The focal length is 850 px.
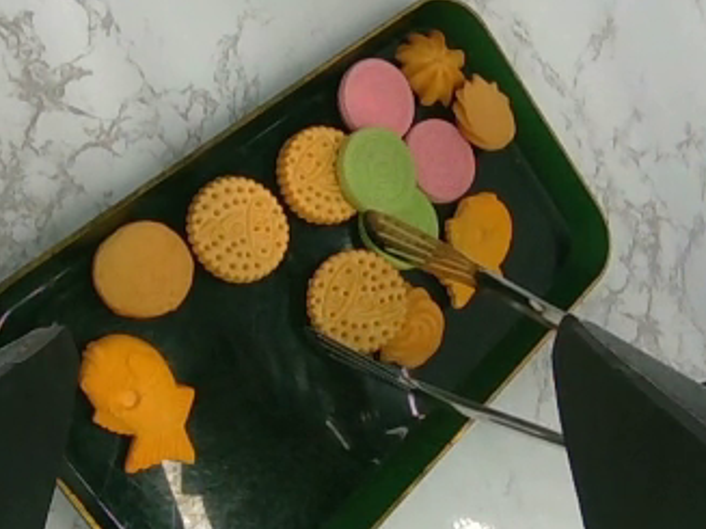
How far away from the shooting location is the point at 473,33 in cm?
46.1

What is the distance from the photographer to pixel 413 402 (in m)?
0.423

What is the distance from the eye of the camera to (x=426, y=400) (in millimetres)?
427

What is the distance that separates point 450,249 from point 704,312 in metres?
0.215

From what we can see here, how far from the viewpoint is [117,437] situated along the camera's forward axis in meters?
0.345

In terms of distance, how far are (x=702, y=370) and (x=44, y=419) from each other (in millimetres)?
493

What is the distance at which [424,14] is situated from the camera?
0.453 metres

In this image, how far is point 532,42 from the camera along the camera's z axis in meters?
0.510

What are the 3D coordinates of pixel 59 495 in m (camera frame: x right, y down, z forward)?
(-0.118, 0.092, 0.336)

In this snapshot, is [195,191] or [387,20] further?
[387,20]

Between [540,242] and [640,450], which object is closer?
[640,450]

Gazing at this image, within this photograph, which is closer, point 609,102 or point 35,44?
point 35,44

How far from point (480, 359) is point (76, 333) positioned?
0.685ft

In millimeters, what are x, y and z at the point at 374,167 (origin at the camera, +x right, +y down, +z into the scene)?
(10, -47, 408)

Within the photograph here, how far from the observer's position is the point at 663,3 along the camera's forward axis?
581 mm

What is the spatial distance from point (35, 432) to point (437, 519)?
327mm

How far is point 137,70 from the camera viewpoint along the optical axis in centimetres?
37.9

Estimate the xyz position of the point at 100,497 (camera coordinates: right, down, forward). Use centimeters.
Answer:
(-10.2, 9.4, 33.9)

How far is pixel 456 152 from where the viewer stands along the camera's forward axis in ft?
1.480

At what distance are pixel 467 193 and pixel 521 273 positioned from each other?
0.178ft

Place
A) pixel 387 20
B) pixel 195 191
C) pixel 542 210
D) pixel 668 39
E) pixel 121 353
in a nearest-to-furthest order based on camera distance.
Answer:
pixel 121 353 < pixel 195 191 < pixel 387 20 < pixel 542 210 < pixel 668 39

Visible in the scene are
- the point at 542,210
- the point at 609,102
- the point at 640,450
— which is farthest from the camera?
the point at 609,102
